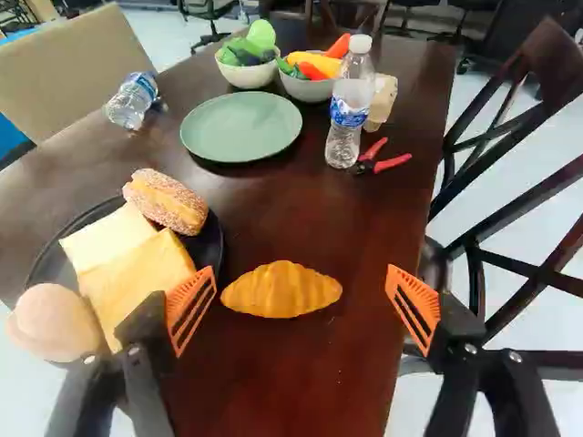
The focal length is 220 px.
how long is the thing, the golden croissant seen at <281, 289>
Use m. 0.140 m
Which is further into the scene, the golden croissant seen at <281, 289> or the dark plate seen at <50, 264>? the dark plate
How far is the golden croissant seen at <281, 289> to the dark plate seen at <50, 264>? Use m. 0.323 m
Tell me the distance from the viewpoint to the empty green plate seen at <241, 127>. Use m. 0.474 m
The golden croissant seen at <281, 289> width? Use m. 0.064 m
